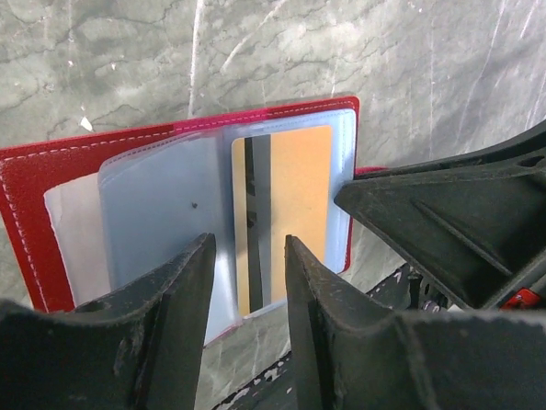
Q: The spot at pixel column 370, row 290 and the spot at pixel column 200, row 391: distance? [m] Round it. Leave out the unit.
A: 0.14
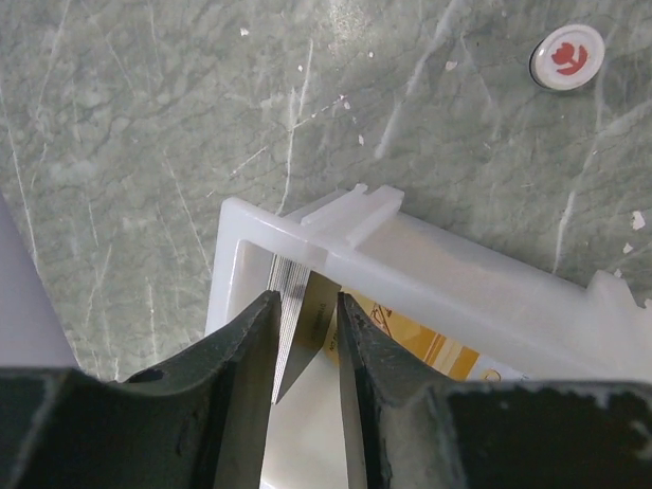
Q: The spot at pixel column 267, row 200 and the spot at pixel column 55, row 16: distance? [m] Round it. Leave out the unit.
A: 0.17
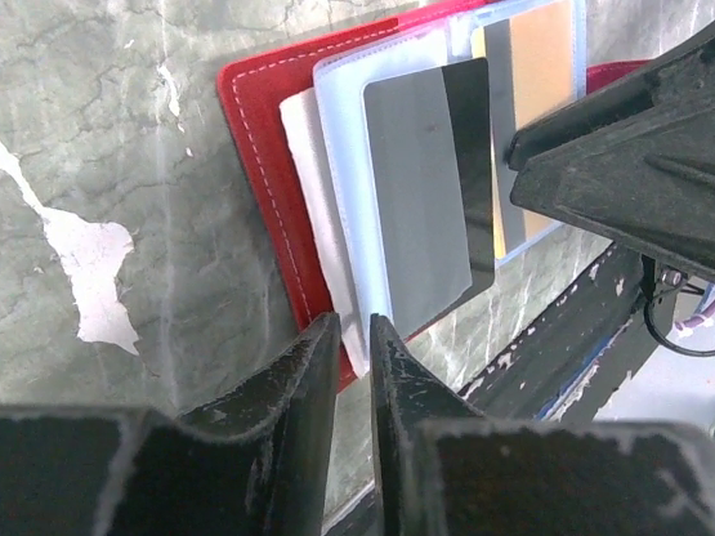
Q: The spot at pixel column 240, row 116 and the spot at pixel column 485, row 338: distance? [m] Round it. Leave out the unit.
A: 0.15
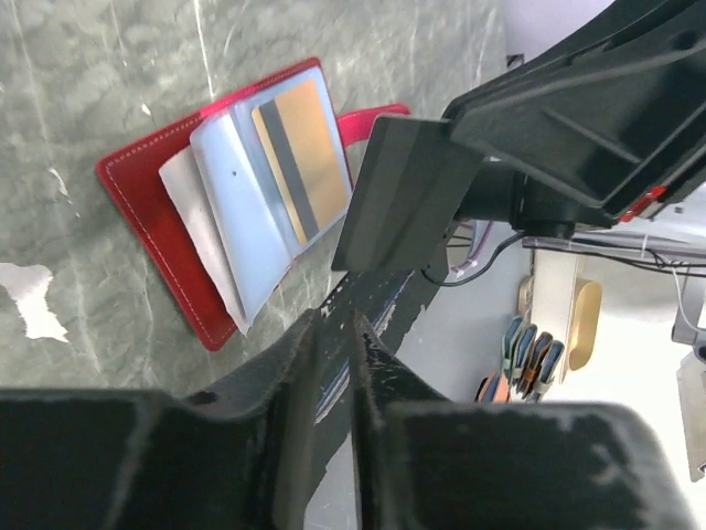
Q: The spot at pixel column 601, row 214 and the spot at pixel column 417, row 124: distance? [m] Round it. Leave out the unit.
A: 0.28
